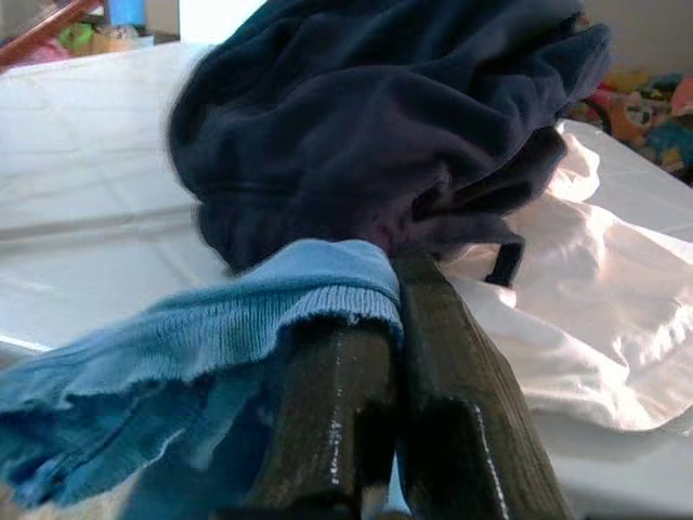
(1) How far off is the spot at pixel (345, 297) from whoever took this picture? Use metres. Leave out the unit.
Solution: 0.067
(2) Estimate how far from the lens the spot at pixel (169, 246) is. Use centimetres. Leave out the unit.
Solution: 22.6
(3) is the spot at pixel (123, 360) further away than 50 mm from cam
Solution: yes
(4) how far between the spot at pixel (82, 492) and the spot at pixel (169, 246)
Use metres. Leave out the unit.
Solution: 0.154
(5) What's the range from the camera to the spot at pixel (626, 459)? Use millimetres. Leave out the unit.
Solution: 163
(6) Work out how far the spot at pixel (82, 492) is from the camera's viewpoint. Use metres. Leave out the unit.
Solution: 0.086
